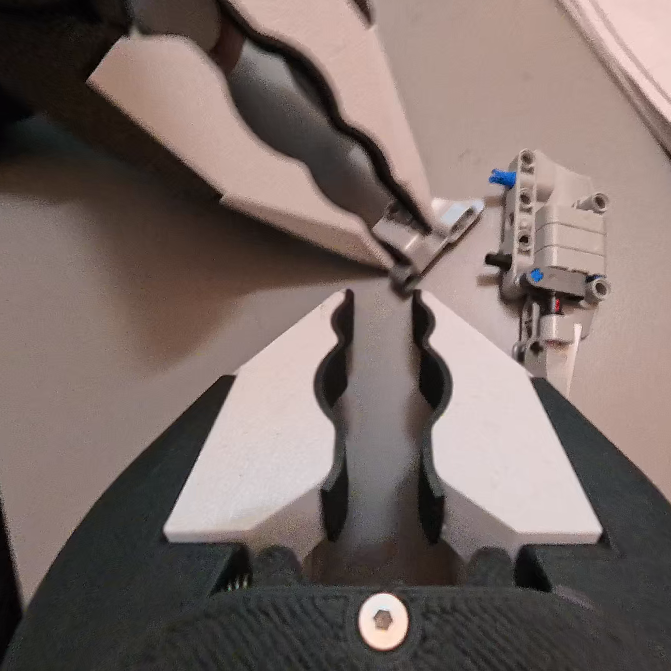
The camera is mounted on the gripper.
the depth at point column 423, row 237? Roughly 151 millimetres from the viewpoint.
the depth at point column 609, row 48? Roughly 153 millimetres from the viewpoint.
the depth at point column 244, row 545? Roughly 65 millimetres from the viewpoint.
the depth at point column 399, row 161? Roughly 133 millimetres from the viewpoint.
